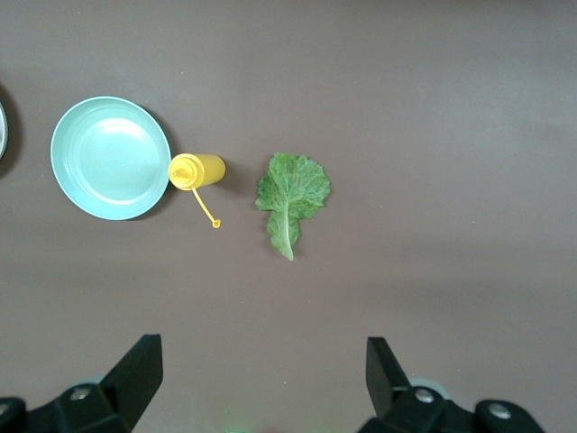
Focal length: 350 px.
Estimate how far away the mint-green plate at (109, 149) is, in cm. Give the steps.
Physical span ~ 19.9 cm
Edges: (110, 96), (110, 219)
Span in the image = 219 - 96 = 123 px
Distance = focal length * physical span / span in the image = 350 * 19.9 / 123 = 56.6 cm
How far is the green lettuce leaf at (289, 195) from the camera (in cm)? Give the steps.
Physical span ~ 14.1 cm
Edges: (268, 232), (310, 159)
Span in the image = sqrt((310 - 268)**2 + (232 - 159)**2) = 84 px
Distance = focal length * physical span / span in the image = 350 * 14.1 / 84 = 58.8 cm
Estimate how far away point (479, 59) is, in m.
0.544
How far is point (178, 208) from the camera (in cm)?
60.2
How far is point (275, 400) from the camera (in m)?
0.669
